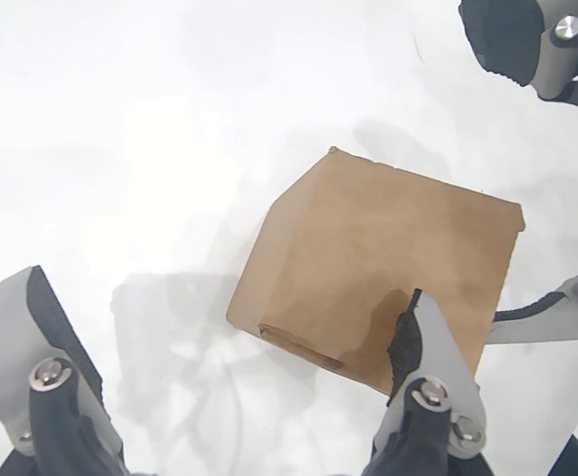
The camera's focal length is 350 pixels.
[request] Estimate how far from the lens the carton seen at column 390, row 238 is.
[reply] Around 13.6 centimeters.
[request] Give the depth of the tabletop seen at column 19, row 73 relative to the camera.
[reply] Depth: 18.6 centimeters.
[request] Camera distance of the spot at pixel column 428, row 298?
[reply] Its depth is about 11.5 centimeters.
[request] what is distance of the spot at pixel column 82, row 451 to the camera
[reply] It's roughly 5.8 centimeters from the lens.
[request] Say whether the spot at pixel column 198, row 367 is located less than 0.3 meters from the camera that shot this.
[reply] Yes.
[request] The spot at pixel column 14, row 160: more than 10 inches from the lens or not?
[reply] No.
